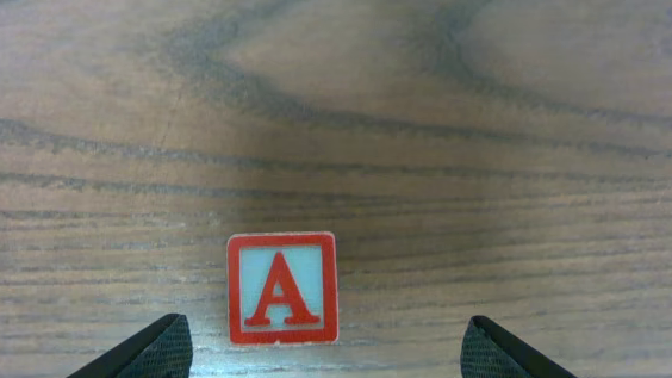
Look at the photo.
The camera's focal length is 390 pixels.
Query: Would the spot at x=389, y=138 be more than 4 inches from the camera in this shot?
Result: yes
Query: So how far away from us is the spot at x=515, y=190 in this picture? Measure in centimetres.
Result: 14.4
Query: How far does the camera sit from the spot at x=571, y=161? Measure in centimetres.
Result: 14.6
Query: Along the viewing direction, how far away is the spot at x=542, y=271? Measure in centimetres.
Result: 14.0
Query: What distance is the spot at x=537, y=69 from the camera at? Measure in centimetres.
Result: 15.0
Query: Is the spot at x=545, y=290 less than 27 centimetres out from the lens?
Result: yes
